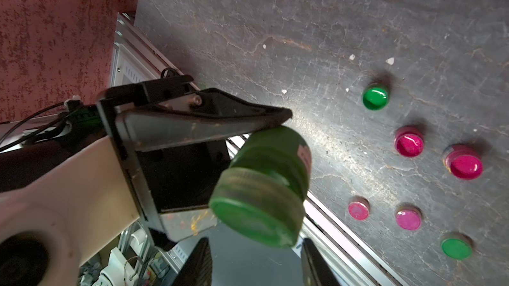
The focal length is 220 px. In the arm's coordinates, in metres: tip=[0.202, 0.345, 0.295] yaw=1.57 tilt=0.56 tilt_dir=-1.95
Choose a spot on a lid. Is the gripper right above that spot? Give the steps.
Lid: pixel (253, 207)
Going straight down, the gripper lands at: (351, 121)
Gap right in the image ≈ 0.009 m (as if seen from straight overhead; perspective puts the point's pixel left of the landing spot)
Gap up in the image ≈ 0.035 m (as if seen from straight overhead; perspective puts the point's pixel below the landing spot)
Image right, in the arm's axes = (cos(yaw), sin(yaw)) = (cos(1.57), sin(1.57)) = (0.001, 1.000)
Image up, in the arm's axes = (-sin(yaw), cos(yaw)) = (-1.000, 0.001)
Move = gap right × image right + gap up × image up = 0.009 × (0.001, 1.000) + 0.035 × (-1.000, 0.001) = (-0.035, 0.009) m
Goal = tip + move = (0.202, 0.345) + (-0.035, 0.009) = (0.167, 0.354) m
Length of the move = √((-0.035)² + 0.009²) = 0.036 m
Lined up (within 0.02 m)? 0.036 ≥ 0.02, so no
